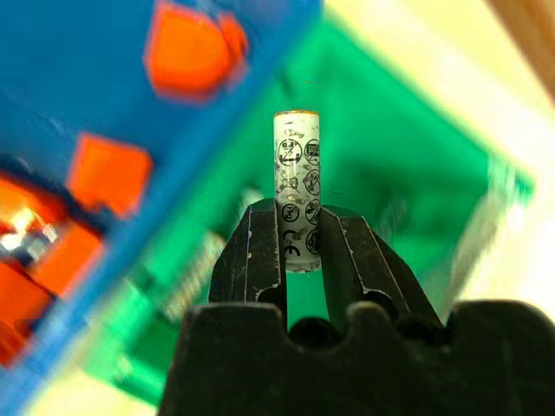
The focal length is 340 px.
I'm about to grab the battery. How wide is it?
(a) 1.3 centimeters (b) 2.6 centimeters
a
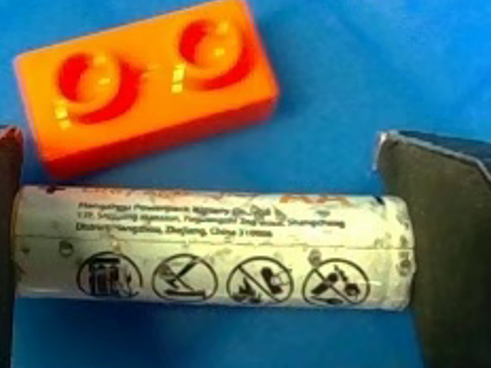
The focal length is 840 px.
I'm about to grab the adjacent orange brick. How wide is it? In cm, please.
1.7 centimeters.
